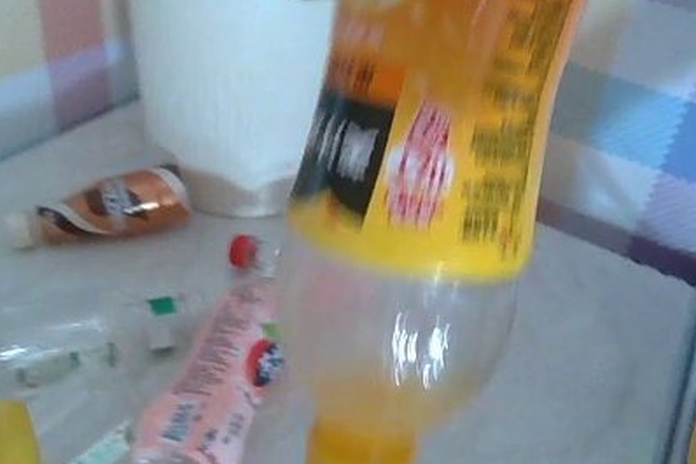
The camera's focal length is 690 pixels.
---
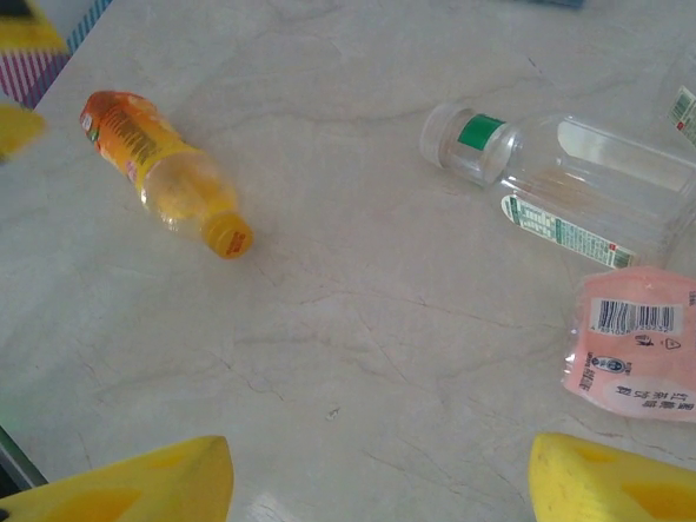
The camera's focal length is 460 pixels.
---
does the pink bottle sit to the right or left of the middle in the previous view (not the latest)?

Left.

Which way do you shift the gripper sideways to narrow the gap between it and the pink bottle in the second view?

Right.

